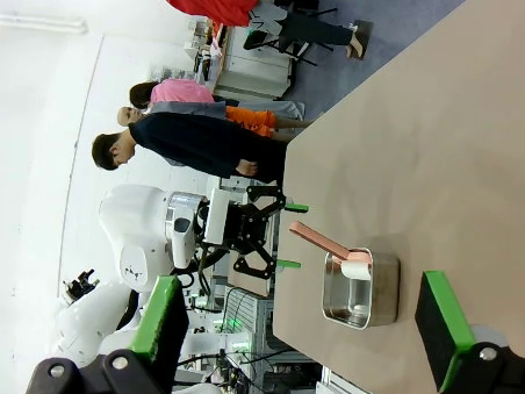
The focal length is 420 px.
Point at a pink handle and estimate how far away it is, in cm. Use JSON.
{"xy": [304, 231], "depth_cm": 66.2}
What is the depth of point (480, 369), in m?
0.100
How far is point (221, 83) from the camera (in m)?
4.147
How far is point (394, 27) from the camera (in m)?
2.457
